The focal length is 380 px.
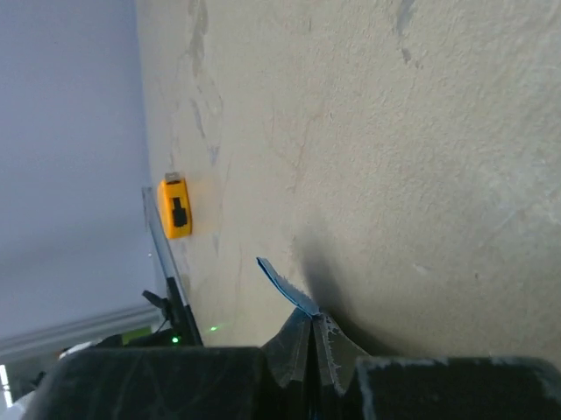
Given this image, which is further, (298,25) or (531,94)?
(298,25)

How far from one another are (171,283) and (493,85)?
51.1cm

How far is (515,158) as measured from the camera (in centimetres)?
6.8

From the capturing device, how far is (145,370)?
1.64 inches

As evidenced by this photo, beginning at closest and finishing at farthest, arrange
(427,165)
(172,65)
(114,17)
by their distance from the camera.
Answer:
1. (427,165)
2. (172,65)
3. (114,17)

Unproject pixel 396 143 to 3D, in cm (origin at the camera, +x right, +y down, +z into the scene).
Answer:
(3.1, -1.7, 9.8)

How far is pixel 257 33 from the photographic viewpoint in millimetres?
167

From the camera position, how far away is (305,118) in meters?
0.141

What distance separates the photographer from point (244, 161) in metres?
0.210

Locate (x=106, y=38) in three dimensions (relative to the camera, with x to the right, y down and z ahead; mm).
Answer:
(-221, -220, 511)

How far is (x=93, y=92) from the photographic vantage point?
1.786 feet

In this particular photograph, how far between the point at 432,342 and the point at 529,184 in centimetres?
5.0

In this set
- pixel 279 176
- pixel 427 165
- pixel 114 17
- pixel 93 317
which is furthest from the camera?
pixel 93 317

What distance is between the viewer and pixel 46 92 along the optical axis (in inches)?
20.55

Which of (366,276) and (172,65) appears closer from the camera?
(366,276)

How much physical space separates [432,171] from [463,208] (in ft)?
0.040

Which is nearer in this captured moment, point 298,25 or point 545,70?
point 545,70

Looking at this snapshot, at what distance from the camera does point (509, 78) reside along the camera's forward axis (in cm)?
6.7

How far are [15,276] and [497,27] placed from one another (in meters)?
0.777

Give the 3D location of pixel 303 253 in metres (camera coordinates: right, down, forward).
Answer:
(0.010, 0.018, 0.159)

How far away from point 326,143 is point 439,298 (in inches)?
2.50

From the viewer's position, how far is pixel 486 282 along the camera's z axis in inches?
3.07

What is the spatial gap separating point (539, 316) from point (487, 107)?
0.139ft
